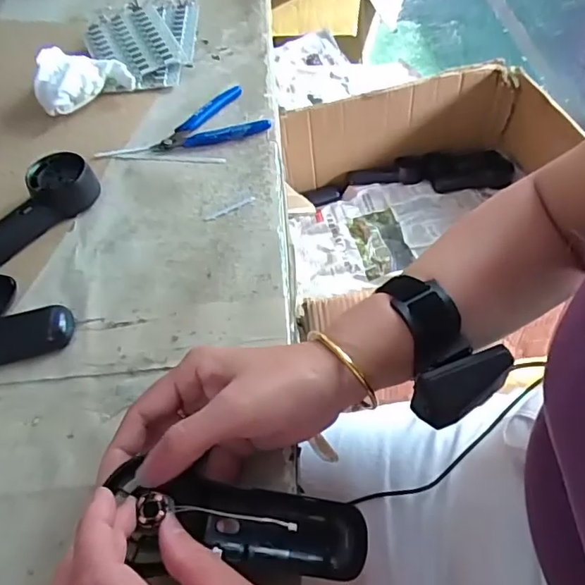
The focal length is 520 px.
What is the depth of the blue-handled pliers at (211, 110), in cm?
54.9
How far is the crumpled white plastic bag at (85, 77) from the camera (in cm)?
58.3
